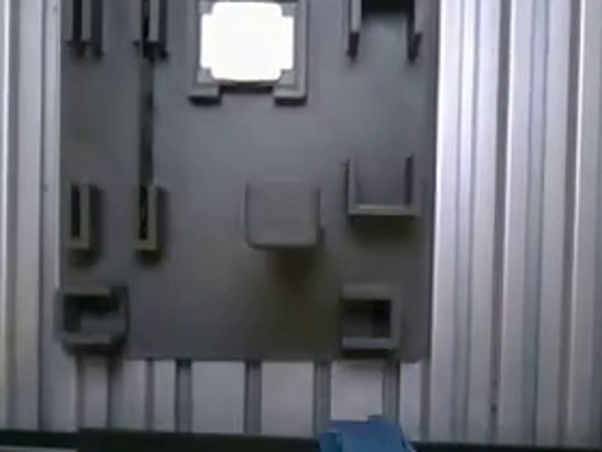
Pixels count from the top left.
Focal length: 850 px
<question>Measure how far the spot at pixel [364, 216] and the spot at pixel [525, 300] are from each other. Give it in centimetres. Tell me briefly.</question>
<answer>Around 10.8 cm, point to point.</answer>
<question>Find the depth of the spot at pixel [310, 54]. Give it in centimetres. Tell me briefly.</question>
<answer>48.3 cm, roughly.</answer>
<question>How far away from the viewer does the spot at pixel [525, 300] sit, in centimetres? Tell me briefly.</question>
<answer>Close to 47.4 cm.</answer>
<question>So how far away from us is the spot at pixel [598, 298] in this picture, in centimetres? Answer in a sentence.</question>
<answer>I'd say 47.4 cm.</answer>
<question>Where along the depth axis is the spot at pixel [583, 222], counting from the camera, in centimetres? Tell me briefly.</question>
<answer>Close to 47.5 cm.</answer>
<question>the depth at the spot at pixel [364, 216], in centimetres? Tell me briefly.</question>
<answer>Roughly 44.8 cm from the viewpoint.</answer>
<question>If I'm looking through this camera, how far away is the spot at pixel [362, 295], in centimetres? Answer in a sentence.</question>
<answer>Its depth is about 43.8 cm.</answer>
